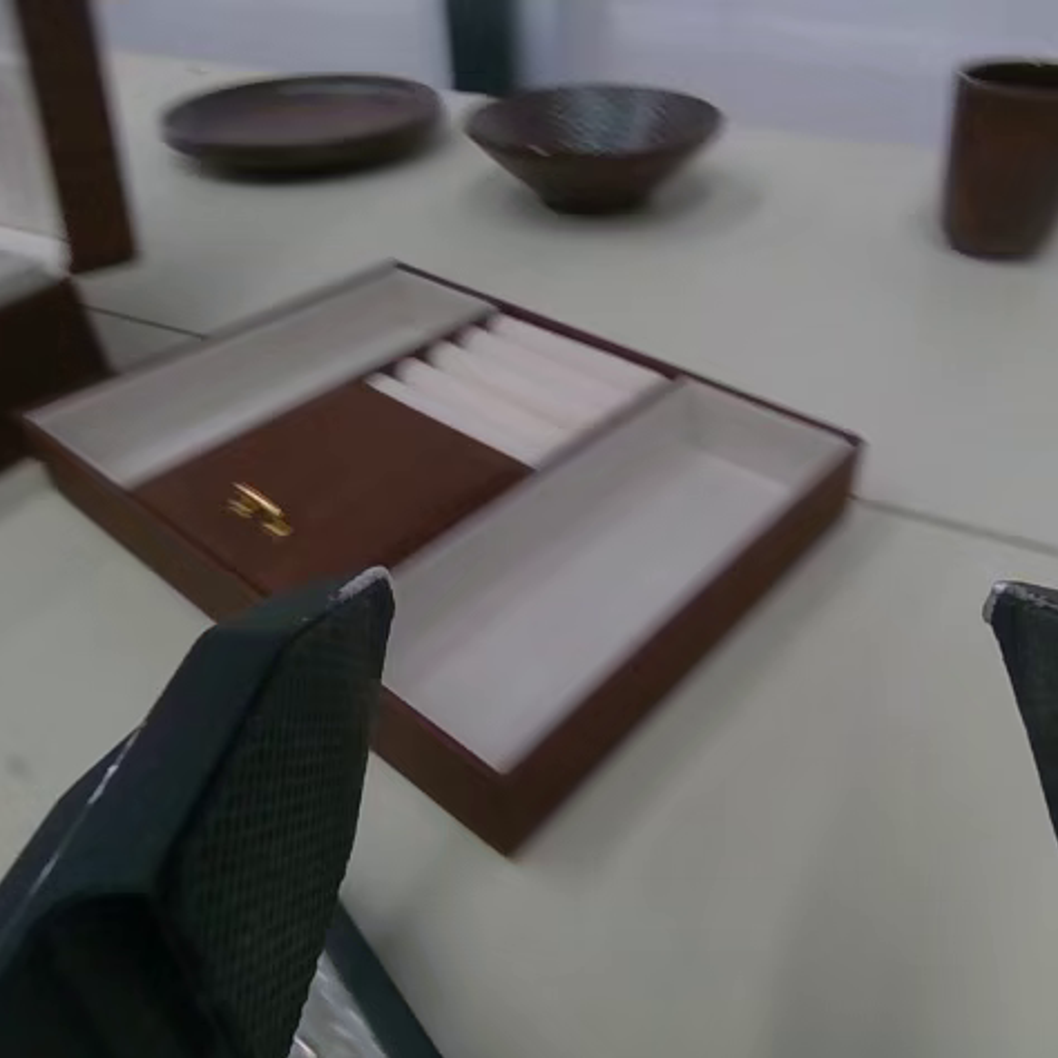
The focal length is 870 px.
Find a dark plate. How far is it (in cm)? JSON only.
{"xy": [398, 117], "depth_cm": 57.5}
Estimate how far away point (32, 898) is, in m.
0.056
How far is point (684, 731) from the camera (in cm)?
21.0
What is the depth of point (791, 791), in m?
0.196
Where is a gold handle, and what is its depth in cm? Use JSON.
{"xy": [251, 503], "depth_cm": 23.7}
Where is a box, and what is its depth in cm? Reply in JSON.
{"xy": [572, 563], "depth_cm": 25.7}
